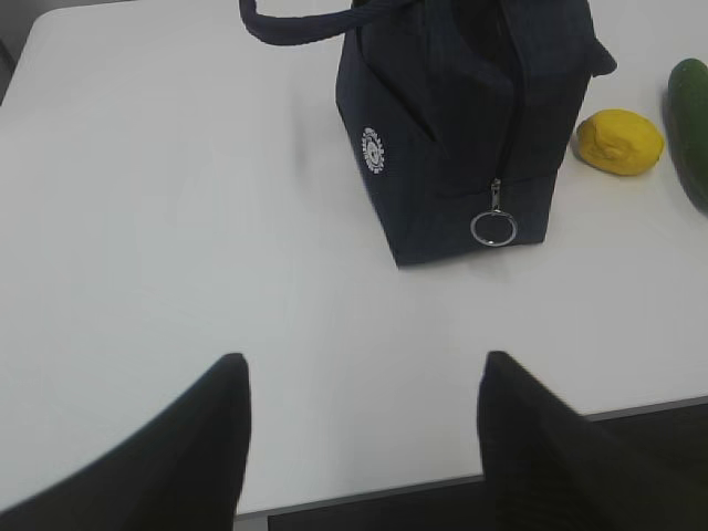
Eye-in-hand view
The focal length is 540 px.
Along the hand's own axes, what displacement gets it to the bag near (460,93)?
A: 0.056 metres to the right, 0.043 metres down, 0.217 metres forward B: 0.056 metres to the left, 0.043 metres down, 0.217 metres forward C: 0.056 metres to the left, 0.043 metres up, 0.217 metres forward D: 0.056 metres to the right, 0.043 metres up, 0.217 metres forward

D

to reach the handle strap near (293,30) the gripper should move how much each direction in its frame
A: 0.040 metres to the right, 0.076 metres up, 0.251 metres forward B: 0.040 metres to the left, 0.076 metres down, 0.251 metres forward C: 0.040 metres to the left, 0.076 metres up, 0.251 metres forward D: 0.040 metres to the right, 0.076 metres down, 0.251 metres forward

C

Distance of the small white round logo from the lens?
A: 0.415 metres B: 1.919 metres C: 0.892 metres

A

